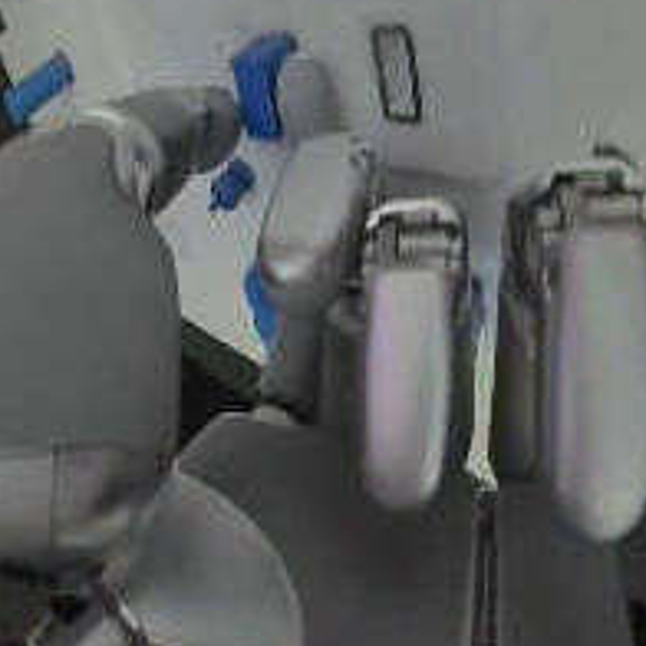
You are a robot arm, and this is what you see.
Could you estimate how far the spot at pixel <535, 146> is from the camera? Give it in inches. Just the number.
4

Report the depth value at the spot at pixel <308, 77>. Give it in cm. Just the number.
11

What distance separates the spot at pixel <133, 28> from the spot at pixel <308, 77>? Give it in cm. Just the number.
9

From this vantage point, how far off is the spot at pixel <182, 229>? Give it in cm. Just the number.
25

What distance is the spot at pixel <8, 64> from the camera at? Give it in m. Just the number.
0.25

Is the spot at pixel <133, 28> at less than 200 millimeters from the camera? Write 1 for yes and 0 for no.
1

